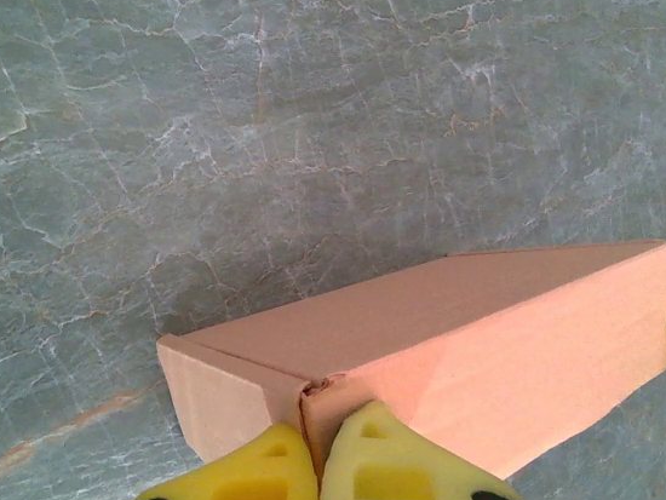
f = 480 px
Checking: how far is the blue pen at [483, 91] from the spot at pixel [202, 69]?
I don't see any blue pen in this image.
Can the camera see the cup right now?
no
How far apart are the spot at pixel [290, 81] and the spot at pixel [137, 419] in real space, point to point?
14.0 cm
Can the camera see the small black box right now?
no
